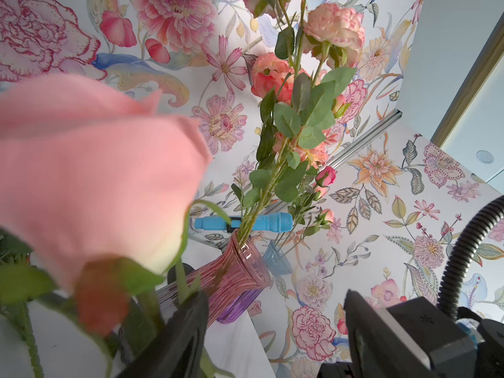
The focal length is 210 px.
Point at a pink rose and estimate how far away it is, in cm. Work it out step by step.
Pixel: (314, 334)
Edge pixels: (295, 343), (329, 323)
Apparent size = sqrt((329 - 295)**2 + (343 - 323)**2) = 39 px
Physical size ~ 13.1 cm
Depth = focal length * physical size / apparent size = 210 * 13.1 / 39 = 70.5 cm
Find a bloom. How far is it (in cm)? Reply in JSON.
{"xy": [221, 121], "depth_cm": 49.4}
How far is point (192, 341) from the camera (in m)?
0.080
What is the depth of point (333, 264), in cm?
78.3
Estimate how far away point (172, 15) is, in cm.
32.0
